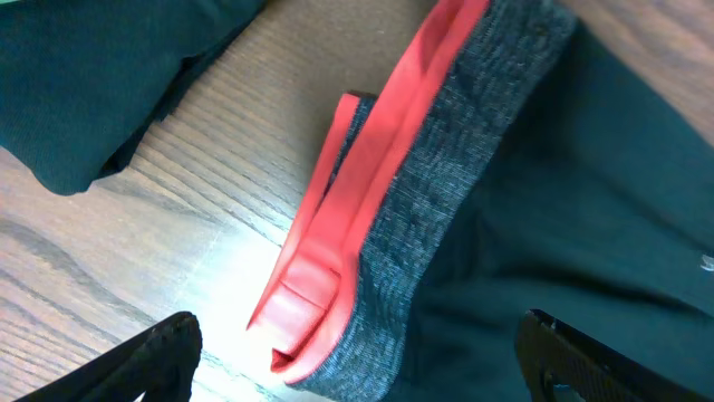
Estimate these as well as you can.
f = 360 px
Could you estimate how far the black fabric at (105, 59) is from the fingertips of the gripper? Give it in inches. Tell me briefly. The black fabric at (105, 59) is 5.8 inches away.
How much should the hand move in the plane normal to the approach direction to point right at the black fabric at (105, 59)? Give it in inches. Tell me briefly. Move the gripper 4.1 inches left and 2.4 inches up.
